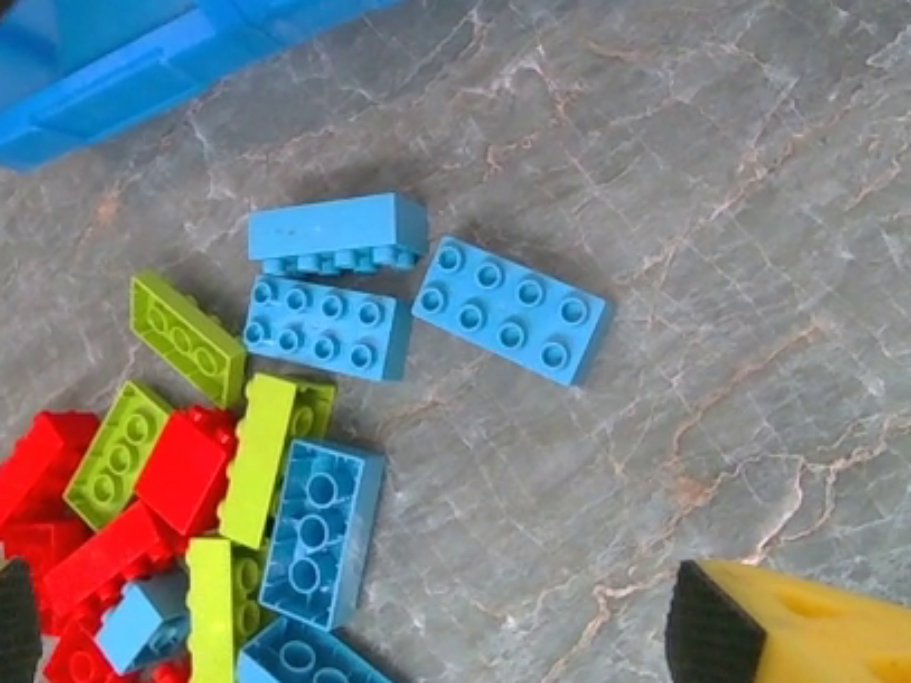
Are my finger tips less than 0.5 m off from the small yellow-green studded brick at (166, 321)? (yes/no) Yes.
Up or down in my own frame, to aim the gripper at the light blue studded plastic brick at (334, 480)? Down.
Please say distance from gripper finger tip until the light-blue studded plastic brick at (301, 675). 0.250 m.
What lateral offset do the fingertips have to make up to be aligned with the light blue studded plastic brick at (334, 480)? Left 0.005 m.
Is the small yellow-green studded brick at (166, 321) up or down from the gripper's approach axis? Down.
